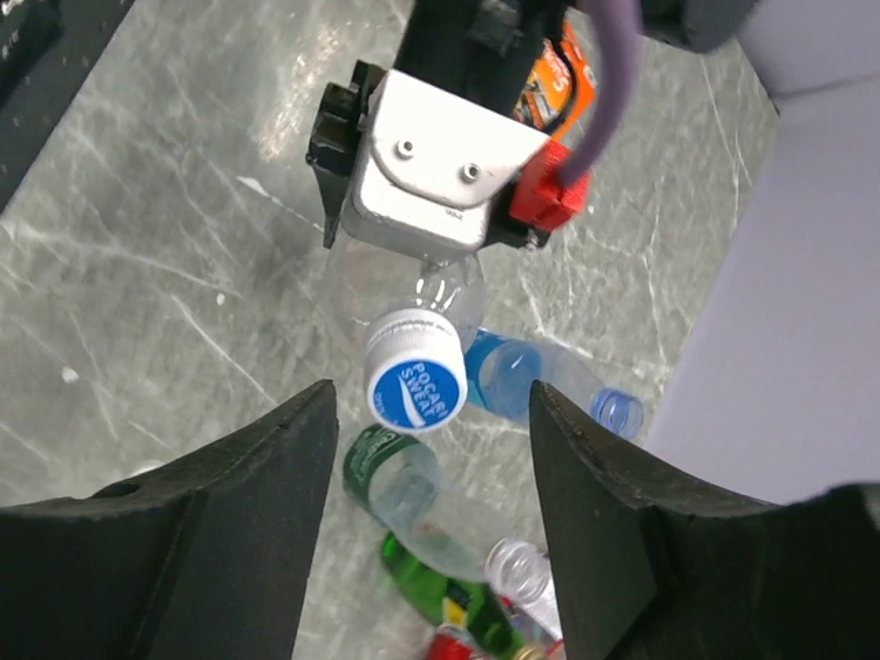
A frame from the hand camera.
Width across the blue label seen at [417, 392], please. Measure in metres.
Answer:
0.025 m
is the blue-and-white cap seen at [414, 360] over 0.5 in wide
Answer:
Yep
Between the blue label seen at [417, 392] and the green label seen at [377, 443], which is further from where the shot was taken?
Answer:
The green label
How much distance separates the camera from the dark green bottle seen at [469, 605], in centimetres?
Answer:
42.7 cm
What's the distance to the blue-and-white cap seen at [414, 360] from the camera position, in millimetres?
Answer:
154 mm
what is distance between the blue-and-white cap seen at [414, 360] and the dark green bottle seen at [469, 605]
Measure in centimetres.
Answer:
34.6 cm
